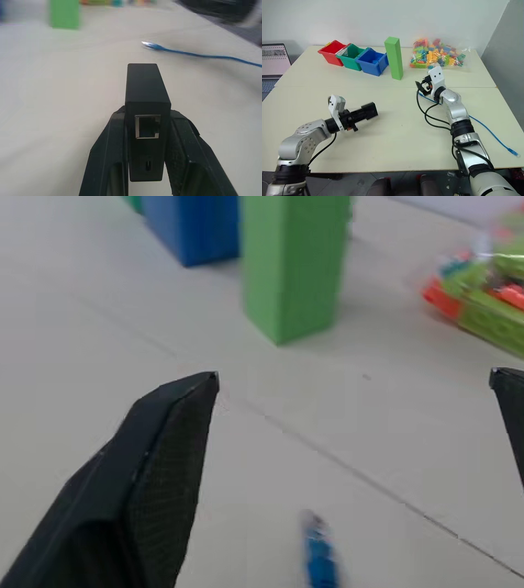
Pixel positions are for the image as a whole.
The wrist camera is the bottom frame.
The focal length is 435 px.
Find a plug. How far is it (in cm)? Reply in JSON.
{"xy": [320, 572], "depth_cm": 17.8}
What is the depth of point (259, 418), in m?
0.253
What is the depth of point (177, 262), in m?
0.385
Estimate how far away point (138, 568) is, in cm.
6.0
